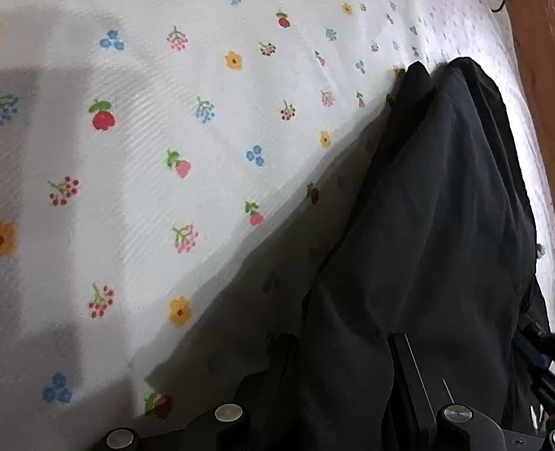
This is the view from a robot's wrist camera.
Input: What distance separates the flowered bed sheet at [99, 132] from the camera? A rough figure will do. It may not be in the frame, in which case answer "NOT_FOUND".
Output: Roughly 0.08 meters.
